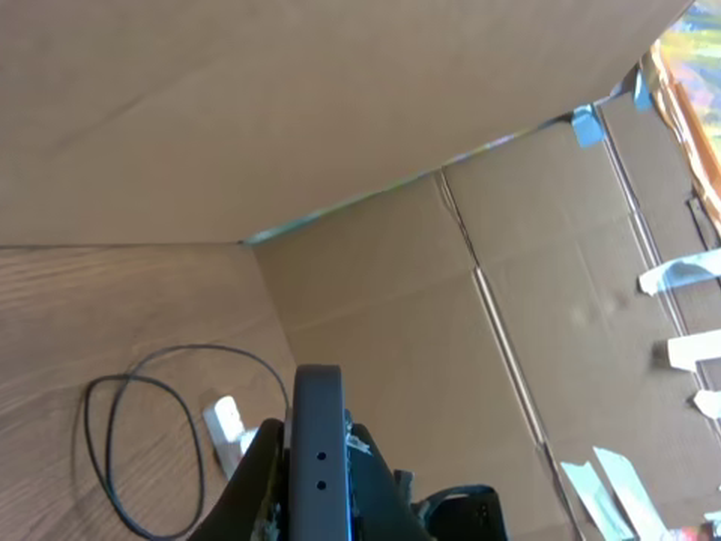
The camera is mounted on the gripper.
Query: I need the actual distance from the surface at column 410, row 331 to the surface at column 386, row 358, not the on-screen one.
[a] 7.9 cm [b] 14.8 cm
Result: a
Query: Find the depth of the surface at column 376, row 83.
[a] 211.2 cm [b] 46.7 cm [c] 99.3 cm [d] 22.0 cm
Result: b
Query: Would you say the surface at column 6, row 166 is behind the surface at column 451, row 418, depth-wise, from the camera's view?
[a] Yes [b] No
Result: b
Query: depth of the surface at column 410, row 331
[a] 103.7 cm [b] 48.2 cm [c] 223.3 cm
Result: a
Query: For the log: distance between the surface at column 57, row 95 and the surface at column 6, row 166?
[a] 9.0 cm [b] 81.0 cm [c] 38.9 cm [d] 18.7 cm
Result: a
